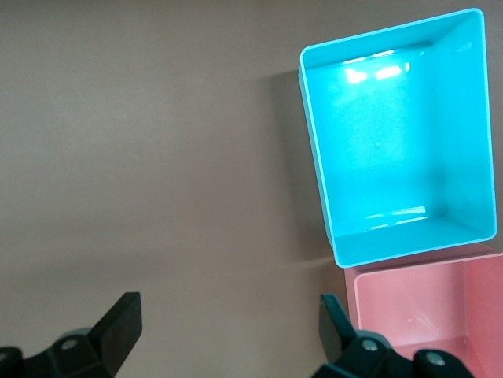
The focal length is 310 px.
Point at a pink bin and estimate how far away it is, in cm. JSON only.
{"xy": [437, 299], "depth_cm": 56.9}
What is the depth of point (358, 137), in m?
0.517
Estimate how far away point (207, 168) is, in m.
0.529
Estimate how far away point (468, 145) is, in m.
0.454
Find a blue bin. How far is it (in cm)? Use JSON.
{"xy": [395, 98], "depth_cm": 50.4}
